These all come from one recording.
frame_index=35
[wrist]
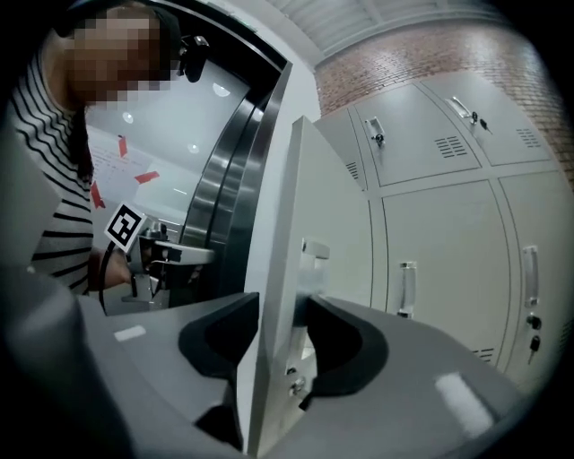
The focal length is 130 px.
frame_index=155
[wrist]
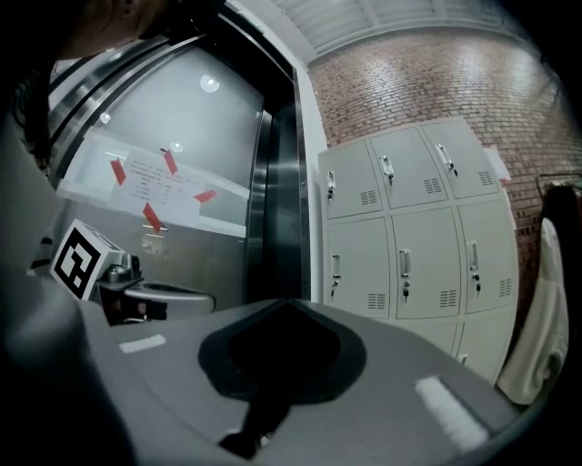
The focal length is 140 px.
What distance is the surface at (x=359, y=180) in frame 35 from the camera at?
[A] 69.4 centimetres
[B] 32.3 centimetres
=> B
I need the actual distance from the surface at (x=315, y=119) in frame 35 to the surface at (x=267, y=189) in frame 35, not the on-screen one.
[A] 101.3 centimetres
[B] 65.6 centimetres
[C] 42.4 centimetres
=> A
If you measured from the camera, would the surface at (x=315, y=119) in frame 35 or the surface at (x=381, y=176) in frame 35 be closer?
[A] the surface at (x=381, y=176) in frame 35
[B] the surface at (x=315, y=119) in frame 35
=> A
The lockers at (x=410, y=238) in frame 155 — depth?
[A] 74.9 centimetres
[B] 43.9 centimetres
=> B
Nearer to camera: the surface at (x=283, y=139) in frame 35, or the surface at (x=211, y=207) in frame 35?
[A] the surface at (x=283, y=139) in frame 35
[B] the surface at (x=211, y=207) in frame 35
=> B
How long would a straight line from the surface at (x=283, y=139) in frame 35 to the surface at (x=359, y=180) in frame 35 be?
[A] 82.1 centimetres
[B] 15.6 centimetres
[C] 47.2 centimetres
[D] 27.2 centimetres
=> C
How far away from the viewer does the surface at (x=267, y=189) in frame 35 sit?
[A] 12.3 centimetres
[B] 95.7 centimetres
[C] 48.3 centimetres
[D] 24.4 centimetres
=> C
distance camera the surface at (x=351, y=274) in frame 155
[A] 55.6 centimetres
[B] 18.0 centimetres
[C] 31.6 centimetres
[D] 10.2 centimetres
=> A
